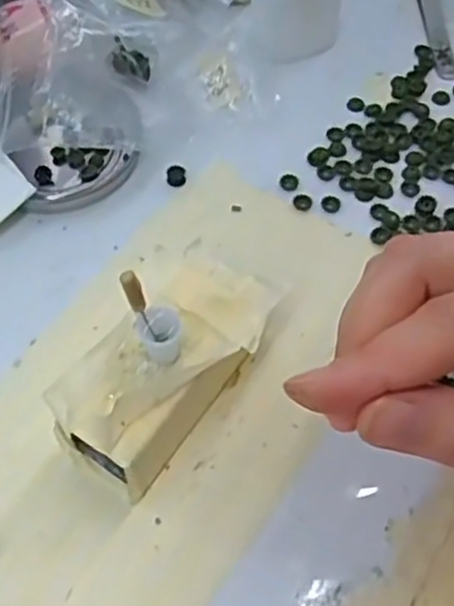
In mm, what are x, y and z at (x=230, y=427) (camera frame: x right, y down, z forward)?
(1, 44, 270)

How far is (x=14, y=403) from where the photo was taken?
276mm

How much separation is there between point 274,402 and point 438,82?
0.19 metres

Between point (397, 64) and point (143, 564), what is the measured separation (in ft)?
0.86

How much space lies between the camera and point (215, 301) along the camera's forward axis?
0.848 ft

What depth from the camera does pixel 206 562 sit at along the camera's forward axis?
246 mm

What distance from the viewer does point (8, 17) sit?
14.09 inches

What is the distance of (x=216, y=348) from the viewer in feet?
0.82

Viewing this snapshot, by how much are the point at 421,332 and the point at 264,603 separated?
10.8 centimetres

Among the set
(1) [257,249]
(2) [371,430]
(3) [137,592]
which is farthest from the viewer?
(1) [257,249]

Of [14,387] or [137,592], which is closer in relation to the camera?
[137,592]

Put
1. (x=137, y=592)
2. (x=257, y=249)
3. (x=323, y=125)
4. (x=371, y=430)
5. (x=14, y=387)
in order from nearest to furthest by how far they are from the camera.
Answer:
(x=371, y=430), (x=137, y=592), (x=14, y=387), (x=257, y=249), (x=323, y=125)

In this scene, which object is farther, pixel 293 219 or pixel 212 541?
pixel 293 219

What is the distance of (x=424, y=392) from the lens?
0.618 ft

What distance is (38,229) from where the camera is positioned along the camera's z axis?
1.045 ft

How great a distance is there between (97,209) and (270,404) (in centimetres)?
11.6

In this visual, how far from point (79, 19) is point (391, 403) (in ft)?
0.74

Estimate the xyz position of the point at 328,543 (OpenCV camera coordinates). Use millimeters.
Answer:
(33, 77, 249)

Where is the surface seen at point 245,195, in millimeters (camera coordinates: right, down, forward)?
(8, -47, 326)

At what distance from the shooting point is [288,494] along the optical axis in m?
0.26

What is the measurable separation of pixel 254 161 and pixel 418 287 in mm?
150

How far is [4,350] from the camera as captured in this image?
0.29 m

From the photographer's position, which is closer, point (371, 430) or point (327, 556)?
point (371, 430)
